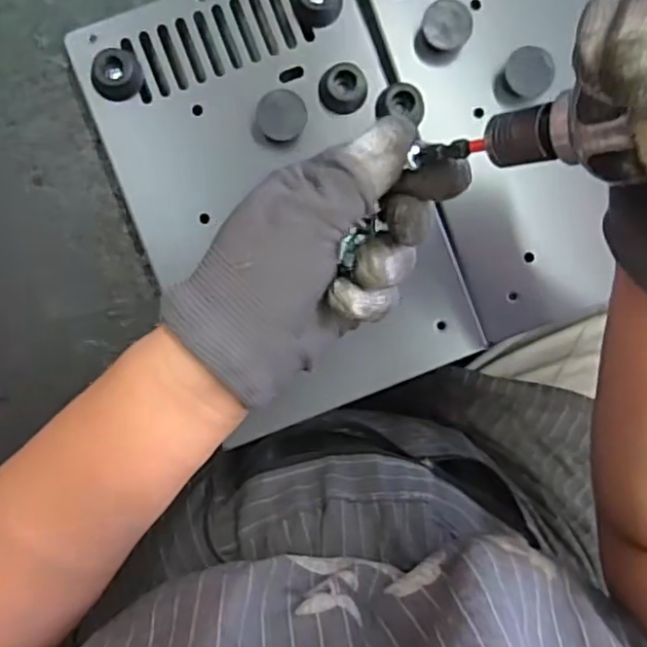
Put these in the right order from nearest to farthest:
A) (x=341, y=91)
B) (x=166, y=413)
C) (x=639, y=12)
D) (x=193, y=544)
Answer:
(x=639, y=12) → (x=166, y=413) → (x=341, y=91) → (x=193, y=544)

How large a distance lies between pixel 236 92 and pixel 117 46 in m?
0.065

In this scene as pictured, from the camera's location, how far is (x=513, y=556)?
0.288 meters

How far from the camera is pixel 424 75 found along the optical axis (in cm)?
34.6

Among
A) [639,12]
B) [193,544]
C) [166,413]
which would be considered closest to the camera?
[639,12]

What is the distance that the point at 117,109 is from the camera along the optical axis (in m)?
0.338

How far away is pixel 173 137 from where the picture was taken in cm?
34.3

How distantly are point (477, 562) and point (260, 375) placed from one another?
11.5cm

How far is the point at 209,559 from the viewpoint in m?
0.384

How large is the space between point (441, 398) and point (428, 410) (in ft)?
0.056

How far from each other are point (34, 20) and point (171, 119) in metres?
0.095

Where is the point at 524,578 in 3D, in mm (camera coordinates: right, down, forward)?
(83, 105, 276)

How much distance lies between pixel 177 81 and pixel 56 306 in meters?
0.136

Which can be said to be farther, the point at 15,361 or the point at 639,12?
the point at 15,361

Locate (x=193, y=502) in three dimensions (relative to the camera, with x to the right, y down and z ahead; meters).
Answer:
(-0.084, 0.116, 0.427)

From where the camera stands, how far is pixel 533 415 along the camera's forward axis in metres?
0.522

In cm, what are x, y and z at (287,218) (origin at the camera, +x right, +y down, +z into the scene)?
(-1.3, -3.9, 24.7)

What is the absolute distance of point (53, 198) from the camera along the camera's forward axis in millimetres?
355

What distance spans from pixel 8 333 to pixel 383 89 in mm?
239

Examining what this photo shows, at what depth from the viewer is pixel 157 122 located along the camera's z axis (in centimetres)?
34.2

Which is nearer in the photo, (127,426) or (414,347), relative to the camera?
(127,426)

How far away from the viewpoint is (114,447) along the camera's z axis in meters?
0.264

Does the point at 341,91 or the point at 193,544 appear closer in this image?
the point at 341,91
